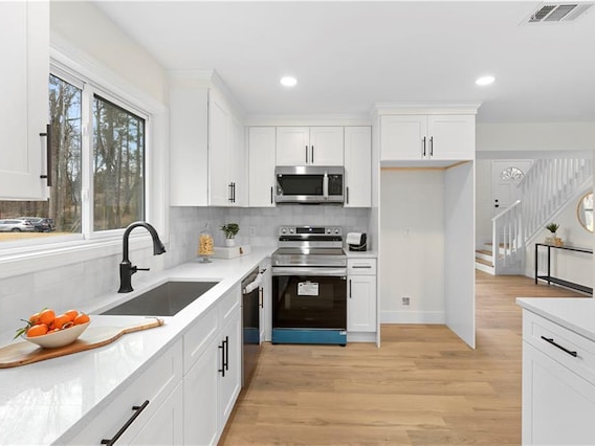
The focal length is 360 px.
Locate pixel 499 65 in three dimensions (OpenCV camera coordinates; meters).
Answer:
(1.46, -1.14, 2.60)

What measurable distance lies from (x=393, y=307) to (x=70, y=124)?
373cm

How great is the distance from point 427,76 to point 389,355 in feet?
8.05

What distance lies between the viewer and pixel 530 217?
7.57 m

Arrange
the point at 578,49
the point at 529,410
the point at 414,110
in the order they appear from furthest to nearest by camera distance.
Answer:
1. the point at 414,110
2. the point at 578,49
3. the point at 529,410

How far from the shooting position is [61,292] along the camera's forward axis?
66.0 inches

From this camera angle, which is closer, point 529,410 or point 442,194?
point 529,410

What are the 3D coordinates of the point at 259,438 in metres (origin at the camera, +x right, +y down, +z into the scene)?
(-0.22, 1.27, 2.15)

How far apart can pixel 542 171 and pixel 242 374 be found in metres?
7.61

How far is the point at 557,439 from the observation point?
4.61 ft

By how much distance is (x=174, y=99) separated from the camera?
2849 millimetres

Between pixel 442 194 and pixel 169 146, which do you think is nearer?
pixel 169 146

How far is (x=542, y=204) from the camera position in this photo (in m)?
7.33

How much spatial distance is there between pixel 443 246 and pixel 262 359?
2482 millimetres

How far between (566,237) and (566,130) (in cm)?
335

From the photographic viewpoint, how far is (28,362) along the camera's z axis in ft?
3.45

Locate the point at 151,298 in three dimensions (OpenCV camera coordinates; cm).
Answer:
(-86, 45, 217)

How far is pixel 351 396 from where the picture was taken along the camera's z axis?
2629 mm

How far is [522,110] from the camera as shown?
3711mm

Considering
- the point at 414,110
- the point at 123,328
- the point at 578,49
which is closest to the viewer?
the point at 123,328

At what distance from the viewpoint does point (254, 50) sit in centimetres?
243

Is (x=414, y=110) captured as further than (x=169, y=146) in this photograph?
Yes

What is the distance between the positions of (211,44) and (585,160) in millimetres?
6974
